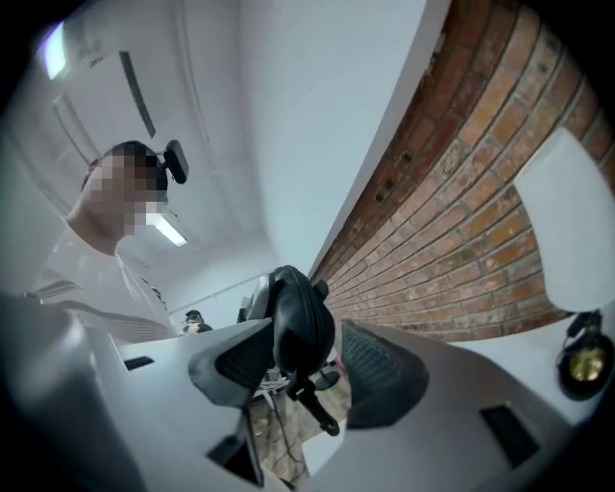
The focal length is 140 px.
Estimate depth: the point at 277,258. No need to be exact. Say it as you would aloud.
Two hundred eighty-seven centimetres
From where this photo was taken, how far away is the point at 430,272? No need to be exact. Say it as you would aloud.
Forty-four centimetres
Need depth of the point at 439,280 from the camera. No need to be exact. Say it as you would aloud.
Forty-one centimetres
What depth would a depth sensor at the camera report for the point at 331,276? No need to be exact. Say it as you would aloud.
One hundred twenty-eight centimetres
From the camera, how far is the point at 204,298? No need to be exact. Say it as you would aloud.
Two hundred thirty-five centimetres
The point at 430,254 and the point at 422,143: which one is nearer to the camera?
The point at 422,143
